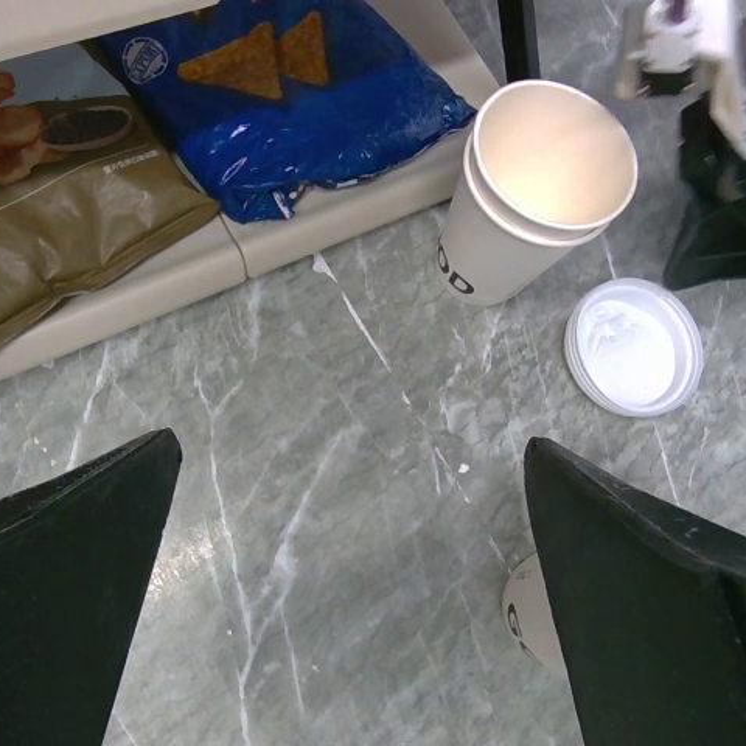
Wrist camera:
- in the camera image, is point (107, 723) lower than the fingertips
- Yes
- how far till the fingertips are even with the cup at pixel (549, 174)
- 21.6 cm
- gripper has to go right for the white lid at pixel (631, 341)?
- Yes
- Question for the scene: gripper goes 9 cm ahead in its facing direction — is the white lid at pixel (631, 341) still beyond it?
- Yes
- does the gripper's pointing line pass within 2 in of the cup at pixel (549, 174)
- No
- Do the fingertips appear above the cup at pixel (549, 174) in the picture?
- No
